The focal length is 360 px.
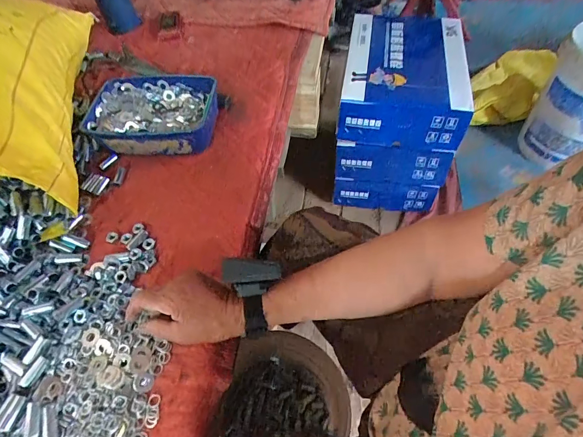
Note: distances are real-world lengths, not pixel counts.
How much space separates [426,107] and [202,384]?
82.2cm

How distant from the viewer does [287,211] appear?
1.133 meters

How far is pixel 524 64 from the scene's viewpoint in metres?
1.400

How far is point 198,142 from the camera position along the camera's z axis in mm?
575

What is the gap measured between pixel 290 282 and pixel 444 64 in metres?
0.854

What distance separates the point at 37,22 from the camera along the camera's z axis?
0.597m

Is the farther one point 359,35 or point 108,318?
point 359,35

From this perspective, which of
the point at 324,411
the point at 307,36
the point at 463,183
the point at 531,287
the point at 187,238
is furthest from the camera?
the point at 463,183

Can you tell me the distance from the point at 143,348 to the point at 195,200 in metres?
0.218

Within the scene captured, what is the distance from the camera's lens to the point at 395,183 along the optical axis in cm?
100.5

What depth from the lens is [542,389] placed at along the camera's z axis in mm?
261

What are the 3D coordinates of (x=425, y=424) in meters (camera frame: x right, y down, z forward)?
(0.138, 0.213, 0.374)

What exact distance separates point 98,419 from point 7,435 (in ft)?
0.289

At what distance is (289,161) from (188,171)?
1.449ft

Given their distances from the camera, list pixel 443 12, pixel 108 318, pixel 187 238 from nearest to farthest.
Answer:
pixel 108 318 < pixel 187 238 < pixel 443 12

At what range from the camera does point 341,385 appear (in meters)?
0.750

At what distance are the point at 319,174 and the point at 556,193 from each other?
766 mm

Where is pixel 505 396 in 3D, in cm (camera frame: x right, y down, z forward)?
(16.8, 14.1, 28.5)

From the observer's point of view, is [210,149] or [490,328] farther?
[210,149]

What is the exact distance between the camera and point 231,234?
1.706 feet

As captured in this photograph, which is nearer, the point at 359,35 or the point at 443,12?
the point at 359,35

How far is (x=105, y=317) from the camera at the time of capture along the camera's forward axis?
0.439 meters

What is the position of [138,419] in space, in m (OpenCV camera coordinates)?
(-0.163, 0.215, 0.387)
